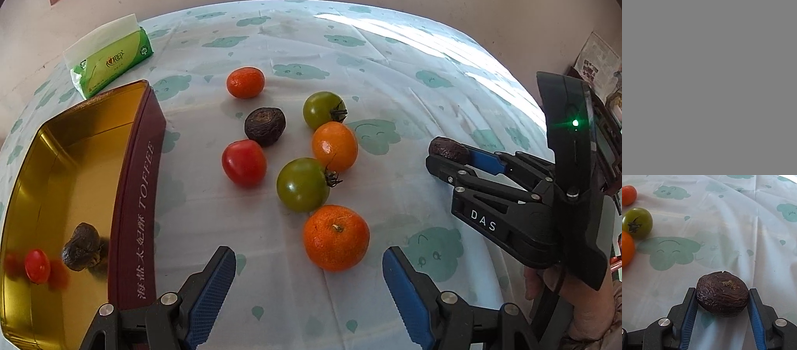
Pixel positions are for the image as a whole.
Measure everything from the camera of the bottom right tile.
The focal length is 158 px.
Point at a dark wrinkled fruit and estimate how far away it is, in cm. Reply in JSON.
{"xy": [722, 297], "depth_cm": 10.3}
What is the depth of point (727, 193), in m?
0.23
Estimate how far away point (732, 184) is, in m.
0.25
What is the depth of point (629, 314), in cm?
11.3
